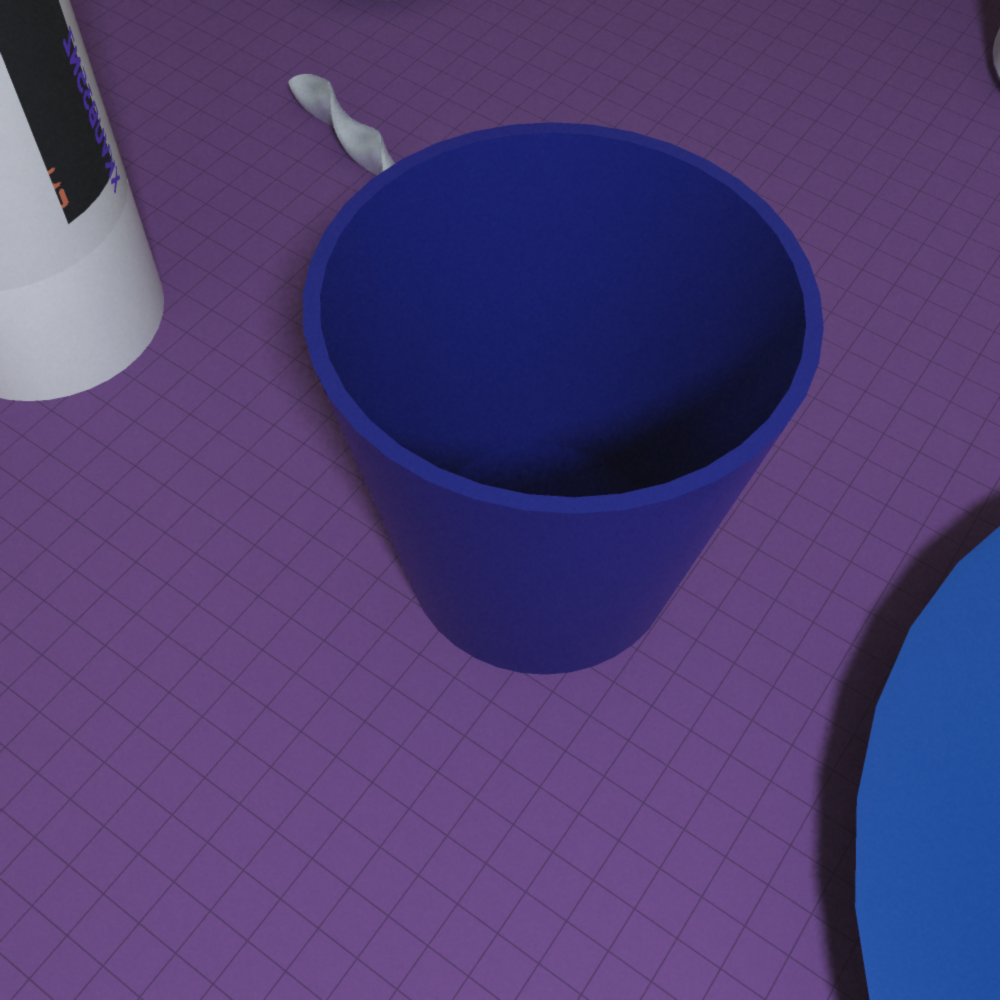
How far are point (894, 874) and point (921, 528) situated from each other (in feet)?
0.309

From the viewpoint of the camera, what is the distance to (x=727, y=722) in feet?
0.843

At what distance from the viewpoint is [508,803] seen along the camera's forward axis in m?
0.246

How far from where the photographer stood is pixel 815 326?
0.202 m

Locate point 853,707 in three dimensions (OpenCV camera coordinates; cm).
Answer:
(7.8, 4.6, 25.9)

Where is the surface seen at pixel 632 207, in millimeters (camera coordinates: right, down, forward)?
(27, -59, 237)

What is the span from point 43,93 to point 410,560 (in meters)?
0.122

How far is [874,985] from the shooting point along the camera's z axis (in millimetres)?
208

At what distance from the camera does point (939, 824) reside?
0.229 m

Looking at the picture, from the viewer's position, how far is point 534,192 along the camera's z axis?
23.8cm

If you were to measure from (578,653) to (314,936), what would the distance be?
0.254 feet

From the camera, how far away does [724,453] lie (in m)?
0.238

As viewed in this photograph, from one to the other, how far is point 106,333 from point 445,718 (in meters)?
0.130

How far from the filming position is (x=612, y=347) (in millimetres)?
264

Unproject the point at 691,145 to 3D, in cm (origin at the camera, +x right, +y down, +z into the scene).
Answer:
(5.8, -10.8, 35.8)

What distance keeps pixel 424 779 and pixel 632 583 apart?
68 mm

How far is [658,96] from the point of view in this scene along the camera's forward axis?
0.370 m

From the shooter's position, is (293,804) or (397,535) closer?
(397,535)

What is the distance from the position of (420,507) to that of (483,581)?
0.025 meters
